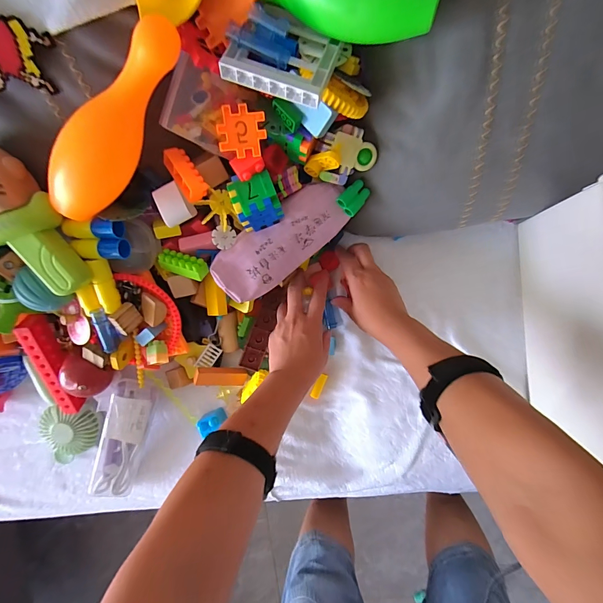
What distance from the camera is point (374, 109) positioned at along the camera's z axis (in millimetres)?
377

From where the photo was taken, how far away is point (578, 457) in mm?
224

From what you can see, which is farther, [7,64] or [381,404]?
[381,404]

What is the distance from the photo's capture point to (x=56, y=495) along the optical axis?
1.830ft

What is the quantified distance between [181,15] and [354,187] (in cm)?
23.6

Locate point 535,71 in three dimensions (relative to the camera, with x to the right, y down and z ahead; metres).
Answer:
(0.221, -0.217, 0.323)

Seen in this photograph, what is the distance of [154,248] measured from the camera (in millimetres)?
425

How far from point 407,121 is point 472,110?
6.3cm

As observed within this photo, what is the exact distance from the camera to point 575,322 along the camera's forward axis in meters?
0.395

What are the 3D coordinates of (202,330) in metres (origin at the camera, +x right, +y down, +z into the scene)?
(-0.149, 0.044, 0.518)

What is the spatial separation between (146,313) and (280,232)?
0.198 metres

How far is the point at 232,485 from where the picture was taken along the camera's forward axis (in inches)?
10.84

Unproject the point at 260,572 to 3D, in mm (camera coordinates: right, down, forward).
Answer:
(-126, 841, 1062)

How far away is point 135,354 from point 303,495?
0.351m

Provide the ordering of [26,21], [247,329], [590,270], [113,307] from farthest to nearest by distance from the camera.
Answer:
[247,329], [113,307], [590,270], [26,21]

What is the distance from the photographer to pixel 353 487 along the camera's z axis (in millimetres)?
551

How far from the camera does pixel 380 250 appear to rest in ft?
1.681

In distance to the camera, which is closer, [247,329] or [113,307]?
[113,307]

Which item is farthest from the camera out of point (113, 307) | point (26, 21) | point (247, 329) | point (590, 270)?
point (247, 329)

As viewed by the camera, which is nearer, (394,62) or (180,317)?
(394,62)

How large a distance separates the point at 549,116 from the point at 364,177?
0.646 ft

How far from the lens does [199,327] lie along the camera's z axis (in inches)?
20.10

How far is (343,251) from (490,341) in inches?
10.20
